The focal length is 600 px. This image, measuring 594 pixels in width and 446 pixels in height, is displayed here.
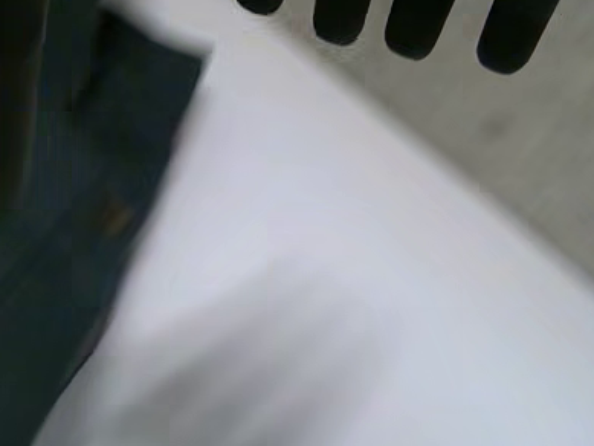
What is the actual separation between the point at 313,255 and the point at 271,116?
184mm

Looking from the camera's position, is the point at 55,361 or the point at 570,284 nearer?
the point at 55,361

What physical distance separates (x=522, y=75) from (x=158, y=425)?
520 millimetres

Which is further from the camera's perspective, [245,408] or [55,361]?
[245,408]

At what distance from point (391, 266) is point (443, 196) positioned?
18.5cm

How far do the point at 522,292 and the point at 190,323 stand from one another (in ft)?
1.155

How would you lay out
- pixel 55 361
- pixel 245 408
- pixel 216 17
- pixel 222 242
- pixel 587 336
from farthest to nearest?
pixel 216 17, pixel 587 336, pixel 222 242, pixel 245 408, pixel 55 361

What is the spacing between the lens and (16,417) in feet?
0.809

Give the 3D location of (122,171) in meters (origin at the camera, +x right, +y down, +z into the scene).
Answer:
(-0.112, -0.033, 0.380)

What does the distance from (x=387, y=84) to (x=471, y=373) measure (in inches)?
15.21

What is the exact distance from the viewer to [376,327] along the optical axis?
1.360 ft

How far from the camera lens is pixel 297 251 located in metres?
0.431

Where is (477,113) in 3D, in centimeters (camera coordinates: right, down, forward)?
(19.7, -12.0, 66.3)

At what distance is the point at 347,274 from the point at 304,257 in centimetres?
3.6

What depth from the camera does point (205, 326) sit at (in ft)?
1.105

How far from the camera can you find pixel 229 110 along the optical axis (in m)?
0.534

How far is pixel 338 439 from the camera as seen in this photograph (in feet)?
1.076

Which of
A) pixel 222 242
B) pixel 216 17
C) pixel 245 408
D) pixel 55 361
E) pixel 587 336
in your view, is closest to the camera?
pixel 55 361

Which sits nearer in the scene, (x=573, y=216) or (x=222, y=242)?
(x=222, y=242)

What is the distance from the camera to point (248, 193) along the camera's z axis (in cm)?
45.2

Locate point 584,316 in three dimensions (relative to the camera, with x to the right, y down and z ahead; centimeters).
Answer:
(27.3, 8.9, 59.5)

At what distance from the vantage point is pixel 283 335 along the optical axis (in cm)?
36.2

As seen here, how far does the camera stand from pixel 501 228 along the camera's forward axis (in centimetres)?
65.2
